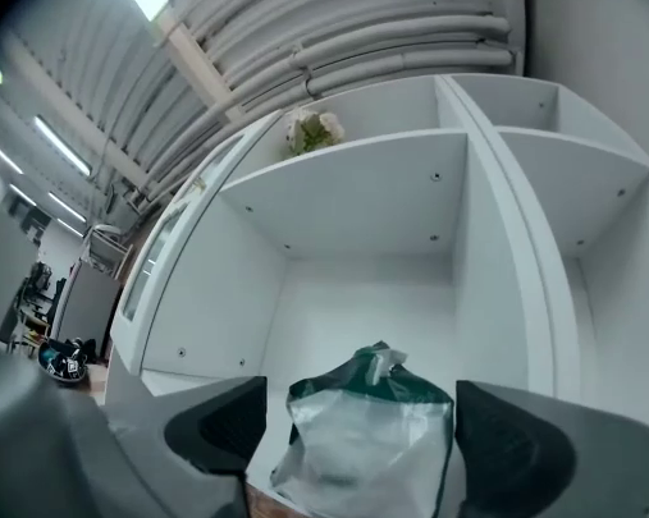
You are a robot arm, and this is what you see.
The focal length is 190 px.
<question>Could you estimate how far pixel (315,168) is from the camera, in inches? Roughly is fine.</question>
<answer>11 inches</answer>
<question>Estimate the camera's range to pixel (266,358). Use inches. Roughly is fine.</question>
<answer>16 inches</answer>
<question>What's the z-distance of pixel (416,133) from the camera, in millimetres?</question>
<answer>197 millimetres</answer>
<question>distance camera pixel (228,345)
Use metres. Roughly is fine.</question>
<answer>0.34 metres</answer>
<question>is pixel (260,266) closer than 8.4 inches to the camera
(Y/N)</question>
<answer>N</answer>
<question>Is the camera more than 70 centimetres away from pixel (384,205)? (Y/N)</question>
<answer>N</answer>
